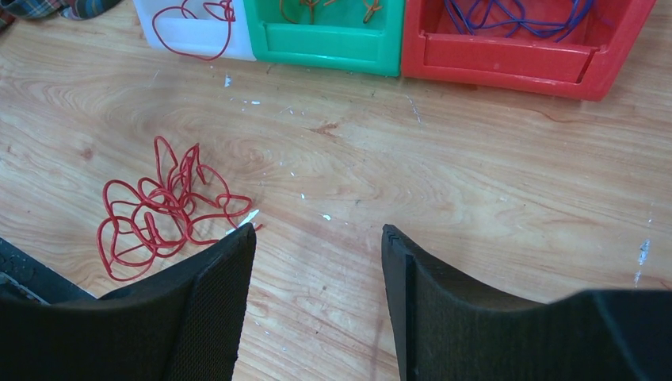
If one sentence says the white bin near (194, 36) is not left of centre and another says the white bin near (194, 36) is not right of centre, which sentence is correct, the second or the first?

the second

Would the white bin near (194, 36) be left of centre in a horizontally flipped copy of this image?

no

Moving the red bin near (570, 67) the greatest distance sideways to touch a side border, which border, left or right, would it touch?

left

